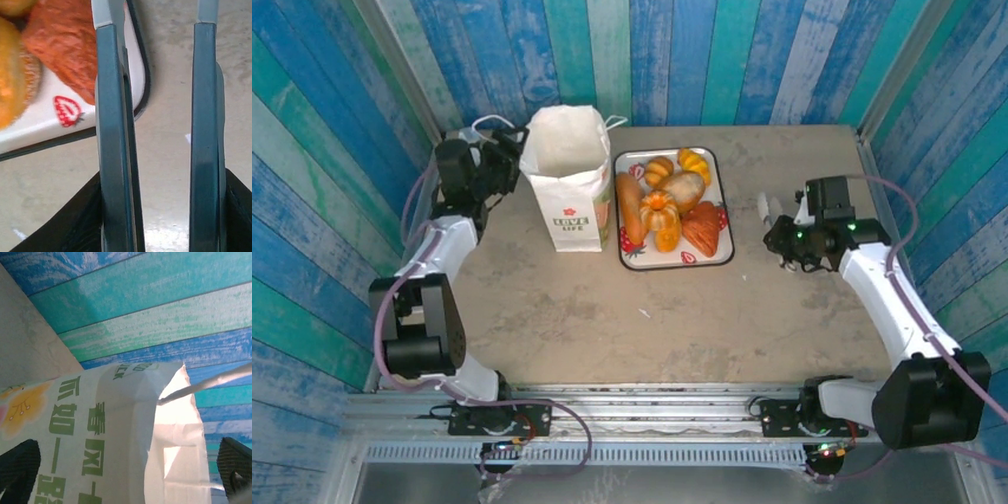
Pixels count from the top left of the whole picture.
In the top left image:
Before approaching the fake bread at (41, 8), how far must I move horizontally and vertically to be lined up in cm? Return JSON. Positive means right and up. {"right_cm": -11.1, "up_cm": 2.5}
sideways offset the tray at (69, 120) vs gripper
Report lengths in cm. Return JSON. Count right as positive. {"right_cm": -9.8}
